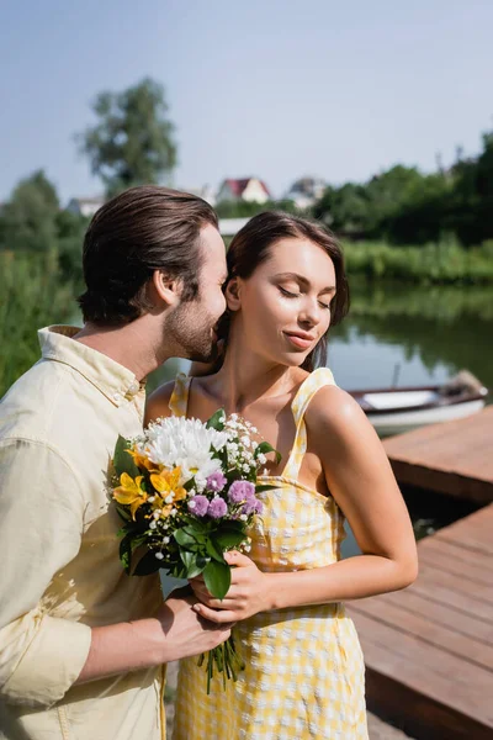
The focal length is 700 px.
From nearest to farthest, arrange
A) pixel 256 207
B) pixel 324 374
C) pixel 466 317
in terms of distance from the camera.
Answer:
pixel 324 374
pixel 466 317
pixel 256 207

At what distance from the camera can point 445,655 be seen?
10.7 feet

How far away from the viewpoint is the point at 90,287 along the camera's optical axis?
5.09 ft

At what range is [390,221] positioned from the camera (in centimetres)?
4028

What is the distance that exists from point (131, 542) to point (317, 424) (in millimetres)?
510

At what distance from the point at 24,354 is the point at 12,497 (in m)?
4.91

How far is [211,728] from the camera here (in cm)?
171

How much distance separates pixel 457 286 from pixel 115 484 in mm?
31184

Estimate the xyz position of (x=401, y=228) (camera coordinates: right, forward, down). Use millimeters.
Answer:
(8816, 39656, -8043)

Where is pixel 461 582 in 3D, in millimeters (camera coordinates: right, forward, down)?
(1257, 4066, 1243)

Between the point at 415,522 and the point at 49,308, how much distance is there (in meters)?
4.25

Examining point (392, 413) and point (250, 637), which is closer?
point (250, 637)

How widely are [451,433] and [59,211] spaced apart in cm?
2909

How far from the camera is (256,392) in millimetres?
1805

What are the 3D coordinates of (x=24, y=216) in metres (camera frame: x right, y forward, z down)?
(-10.14, 31.72, -7.00)

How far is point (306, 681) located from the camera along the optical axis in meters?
1.63

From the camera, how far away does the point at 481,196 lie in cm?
3825

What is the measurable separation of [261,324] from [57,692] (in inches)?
35.9

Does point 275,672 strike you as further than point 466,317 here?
No

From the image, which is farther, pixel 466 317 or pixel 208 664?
pixel 466 317

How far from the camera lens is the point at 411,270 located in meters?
32.9

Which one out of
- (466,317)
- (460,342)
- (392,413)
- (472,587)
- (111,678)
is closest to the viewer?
(111,678)

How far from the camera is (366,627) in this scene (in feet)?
11.6
